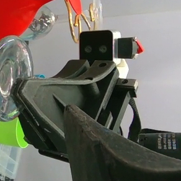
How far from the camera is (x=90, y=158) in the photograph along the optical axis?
95 mm

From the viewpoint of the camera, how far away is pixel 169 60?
0.880 metres

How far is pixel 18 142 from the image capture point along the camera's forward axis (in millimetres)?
564

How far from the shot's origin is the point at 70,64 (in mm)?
275

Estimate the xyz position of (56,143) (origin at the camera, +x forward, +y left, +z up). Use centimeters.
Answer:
(21.6, 2.7, -4.2)

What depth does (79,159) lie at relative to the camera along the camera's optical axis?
0.115 m

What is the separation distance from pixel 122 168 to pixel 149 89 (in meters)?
0.820

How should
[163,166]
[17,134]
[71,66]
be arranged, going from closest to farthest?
1. [163,166]
2. [71,66]
3. [17,134]

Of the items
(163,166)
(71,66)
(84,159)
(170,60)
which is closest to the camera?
(163,166)

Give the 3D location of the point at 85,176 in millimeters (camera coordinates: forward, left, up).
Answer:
(104, 2, -32)

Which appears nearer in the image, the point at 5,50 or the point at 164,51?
the point at 5,50

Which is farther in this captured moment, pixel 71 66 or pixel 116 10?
pixel 116 10

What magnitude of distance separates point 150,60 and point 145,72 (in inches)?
1.57

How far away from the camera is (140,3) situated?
2.941 ft

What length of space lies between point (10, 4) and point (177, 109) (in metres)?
0.611

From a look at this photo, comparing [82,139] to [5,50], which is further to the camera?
[5,50]

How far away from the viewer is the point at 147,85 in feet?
2.873

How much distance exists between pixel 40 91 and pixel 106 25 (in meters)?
0.816

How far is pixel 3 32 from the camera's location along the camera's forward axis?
37.4 cm

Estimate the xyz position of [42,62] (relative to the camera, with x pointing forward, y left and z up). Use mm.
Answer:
(1000, 180, 106)

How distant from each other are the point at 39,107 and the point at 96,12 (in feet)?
1.021

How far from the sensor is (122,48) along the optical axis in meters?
0.304

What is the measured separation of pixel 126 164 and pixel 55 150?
0.549ft
